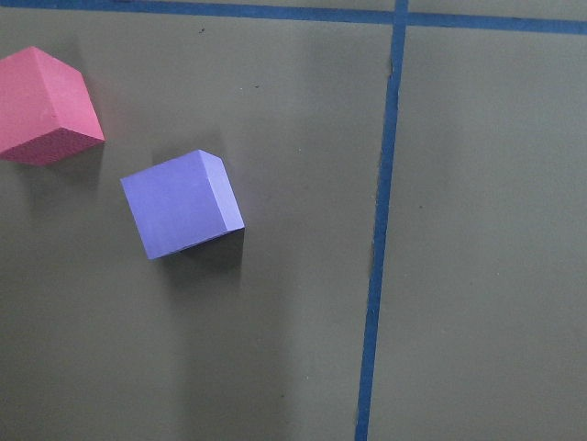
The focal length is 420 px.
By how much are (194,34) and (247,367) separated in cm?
28.2

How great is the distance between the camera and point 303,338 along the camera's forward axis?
349mm

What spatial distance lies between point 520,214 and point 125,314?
33.5 cm

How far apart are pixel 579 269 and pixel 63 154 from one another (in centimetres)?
42.6

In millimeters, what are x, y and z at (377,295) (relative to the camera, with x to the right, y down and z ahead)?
(68, 62, 344)

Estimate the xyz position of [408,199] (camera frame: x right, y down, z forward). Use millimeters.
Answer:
(93, -15, 342)

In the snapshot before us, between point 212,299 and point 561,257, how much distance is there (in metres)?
0.283

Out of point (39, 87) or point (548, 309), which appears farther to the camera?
point (548, 309)

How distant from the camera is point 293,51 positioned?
0.348 metres

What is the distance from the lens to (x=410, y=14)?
0.341m

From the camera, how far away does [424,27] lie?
0.340m

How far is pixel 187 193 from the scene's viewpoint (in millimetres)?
290

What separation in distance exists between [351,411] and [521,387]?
0.137 m

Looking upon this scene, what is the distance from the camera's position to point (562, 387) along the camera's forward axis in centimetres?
33.4

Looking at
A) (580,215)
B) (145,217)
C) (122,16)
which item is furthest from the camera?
(122,16)

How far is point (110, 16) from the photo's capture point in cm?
35.9

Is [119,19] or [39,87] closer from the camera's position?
[39,87]

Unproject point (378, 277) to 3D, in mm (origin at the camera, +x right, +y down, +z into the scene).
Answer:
(69, 48, 344)

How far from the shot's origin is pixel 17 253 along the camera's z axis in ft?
1.200

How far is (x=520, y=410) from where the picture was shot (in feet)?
1.105

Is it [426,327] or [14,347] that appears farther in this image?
[14,347]

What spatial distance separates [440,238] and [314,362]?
144mm

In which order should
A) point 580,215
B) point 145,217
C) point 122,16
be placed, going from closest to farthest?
point 145,217 < point 580,215 < point 122,16
